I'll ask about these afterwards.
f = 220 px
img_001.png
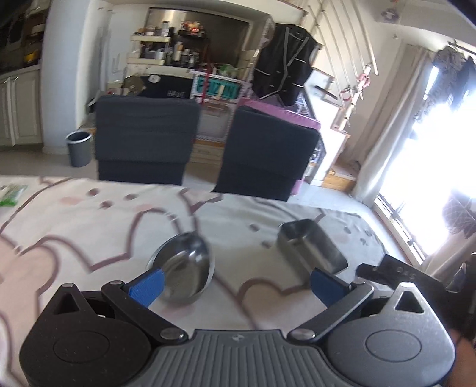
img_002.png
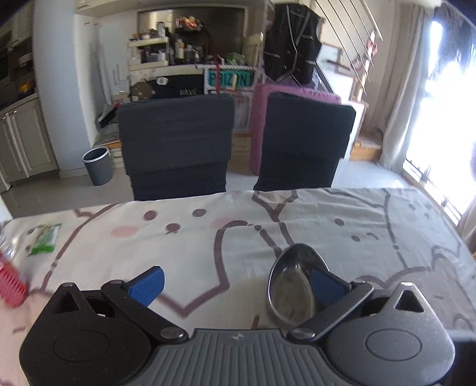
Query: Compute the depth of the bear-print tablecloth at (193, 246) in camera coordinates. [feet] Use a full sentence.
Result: From the lens, the bear-print tablecloth at (193, 246) is about 1.1 ft away.
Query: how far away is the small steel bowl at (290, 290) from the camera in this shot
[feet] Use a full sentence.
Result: Relative to the camera, the small steel bowl at (290, 290) sits at a depth of 0.9 ft.
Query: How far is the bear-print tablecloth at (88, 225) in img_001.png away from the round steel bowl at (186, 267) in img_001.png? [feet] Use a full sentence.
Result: A string stretched from the bear-print tablecloth at (88, 225) in img_001.png to the round steel bowl at (186, 267) in img_001.png would measure 0.6 ft.
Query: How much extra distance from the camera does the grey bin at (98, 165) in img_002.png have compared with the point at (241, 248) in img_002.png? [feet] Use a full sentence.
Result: From the camera, the grey bin at (98, 165) in img_002.png is more distant than the point at (241, 248) in img_002.png by 3.9 ft.
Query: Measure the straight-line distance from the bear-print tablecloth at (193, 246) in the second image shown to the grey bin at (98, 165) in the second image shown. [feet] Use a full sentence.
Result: The Euclidean distance from the bear-print tablecloth at (193, 246) in the second image shown to the grey bin at (98, 165) in the second image shown measures 5.4 ft.
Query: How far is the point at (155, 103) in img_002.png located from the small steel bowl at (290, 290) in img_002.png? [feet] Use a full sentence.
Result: The actual distance between the point at (155, 103) in img_002.png and the small steel bowl at (290, 290) in img_002.png is close to 2.0 ft.
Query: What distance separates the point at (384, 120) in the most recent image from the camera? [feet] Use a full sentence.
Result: From the lens, the point at (384, 120) in the most recent image is about 7.0 ft away.
